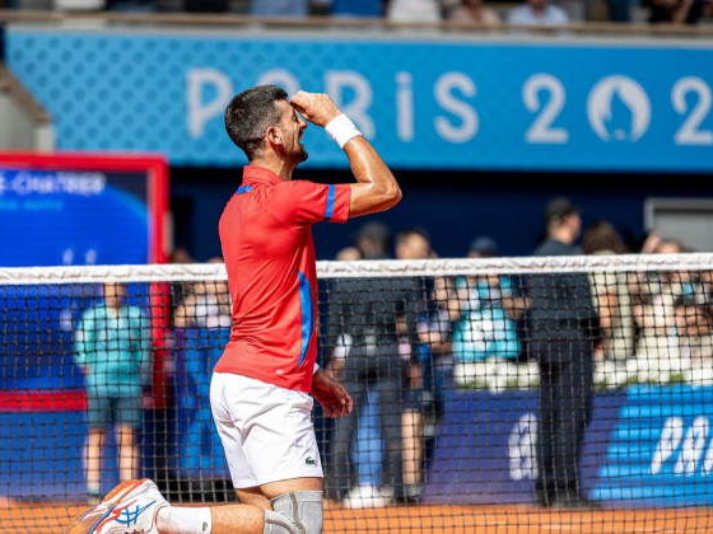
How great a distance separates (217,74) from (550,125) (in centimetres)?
398

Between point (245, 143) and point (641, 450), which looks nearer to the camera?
point (245, 143)

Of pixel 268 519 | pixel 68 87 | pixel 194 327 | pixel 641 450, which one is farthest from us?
pixel 68 87

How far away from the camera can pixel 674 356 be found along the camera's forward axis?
56.4ft

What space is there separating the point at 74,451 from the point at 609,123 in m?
11.1

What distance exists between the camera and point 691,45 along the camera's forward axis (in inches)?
1113

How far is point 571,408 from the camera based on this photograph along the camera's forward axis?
55.2 ft

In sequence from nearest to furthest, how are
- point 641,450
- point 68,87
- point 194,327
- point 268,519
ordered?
1. point 268,519
2. point 194,327
3. point 641,450
4. point 68,87

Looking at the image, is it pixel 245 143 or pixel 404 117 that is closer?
pixel 245 143

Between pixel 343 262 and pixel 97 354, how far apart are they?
12.3 ft

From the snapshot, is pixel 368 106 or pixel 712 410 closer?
pixel 712 410

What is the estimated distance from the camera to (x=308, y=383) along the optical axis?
31.4ft

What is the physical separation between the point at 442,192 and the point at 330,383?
18.3 meters

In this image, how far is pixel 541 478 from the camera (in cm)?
1690

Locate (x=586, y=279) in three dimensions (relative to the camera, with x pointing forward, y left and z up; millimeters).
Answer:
(17131, -1624, -85)

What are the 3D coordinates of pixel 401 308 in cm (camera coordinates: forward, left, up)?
(1672, -31, -29)

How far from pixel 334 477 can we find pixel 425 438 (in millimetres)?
1585

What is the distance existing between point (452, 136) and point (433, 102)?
0.46 meters

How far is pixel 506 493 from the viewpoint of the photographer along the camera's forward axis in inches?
700

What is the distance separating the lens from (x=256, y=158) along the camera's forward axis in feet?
31.7

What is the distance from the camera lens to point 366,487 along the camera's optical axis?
17.1 meters

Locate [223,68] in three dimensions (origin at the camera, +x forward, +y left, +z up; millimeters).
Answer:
(26620, 1461, 2189)

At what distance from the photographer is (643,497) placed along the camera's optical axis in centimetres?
1579
